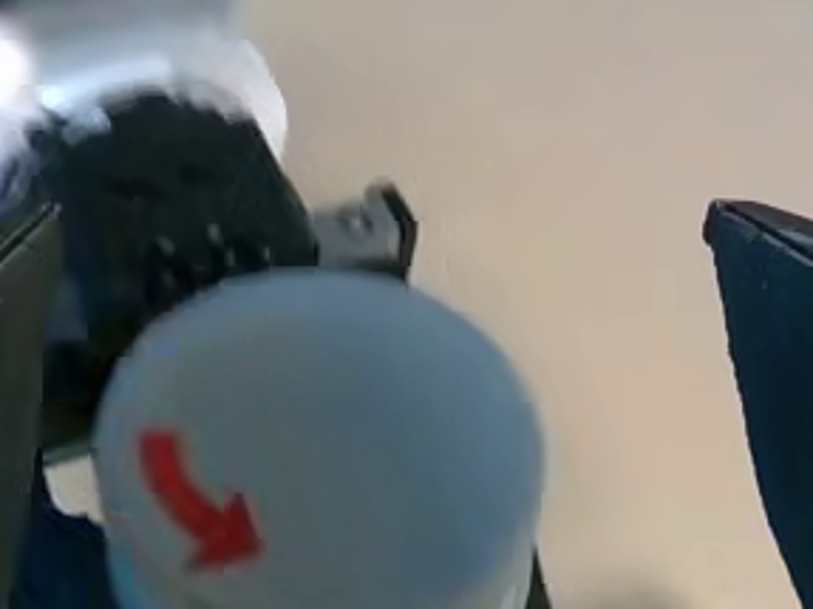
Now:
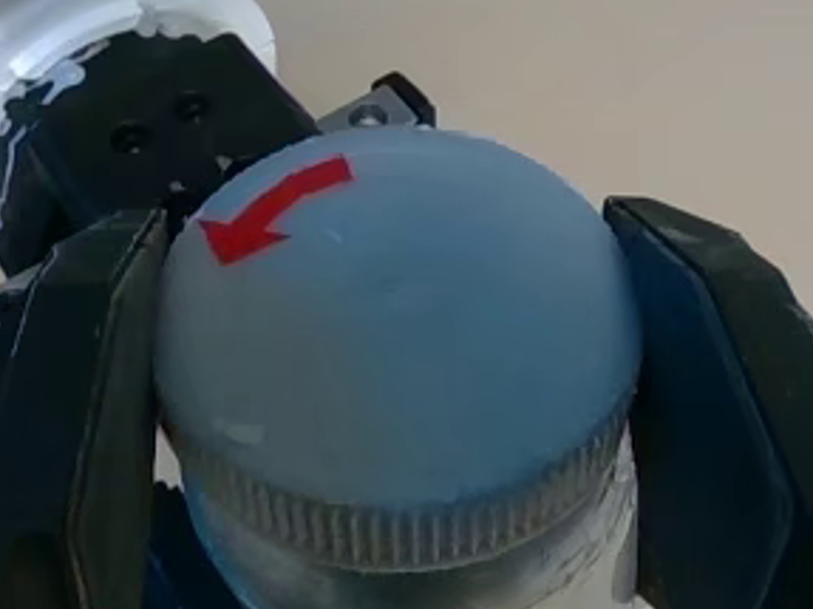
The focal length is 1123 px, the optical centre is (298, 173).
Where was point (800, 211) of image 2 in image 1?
hidden
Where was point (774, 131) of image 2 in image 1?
hidden
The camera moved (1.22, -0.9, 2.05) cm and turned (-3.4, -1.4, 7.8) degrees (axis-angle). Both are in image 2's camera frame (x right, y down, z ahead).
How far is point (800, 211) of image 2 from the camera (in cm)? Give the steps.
Same point in image 1: hidden, so can't triangulate
Depth ≈ 35.0 cm
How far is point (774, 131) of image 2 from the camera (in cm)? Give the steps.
Same point in image 1: hidden, so can't triangulate
Depth ≈ 37.7 cm
